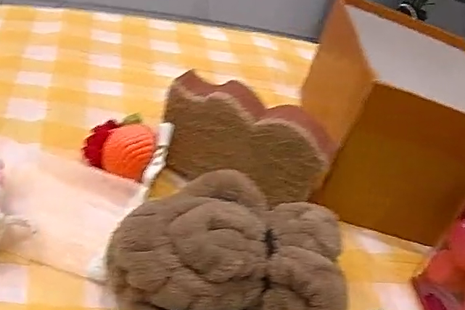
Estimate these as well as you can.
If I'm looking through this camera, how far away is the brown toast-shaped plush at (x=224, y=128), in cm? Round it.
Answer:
35
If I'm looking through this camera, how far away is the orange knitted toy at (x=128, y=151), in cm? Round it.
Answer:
35
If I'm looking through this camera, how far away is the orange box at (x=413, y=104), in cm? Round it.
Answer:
35
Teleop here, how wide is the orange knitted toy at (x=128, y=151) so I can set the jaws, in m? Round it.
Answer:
0.03
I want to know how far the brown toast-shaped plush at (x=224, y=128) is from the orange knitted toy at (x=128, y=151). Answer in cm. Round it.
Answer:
7
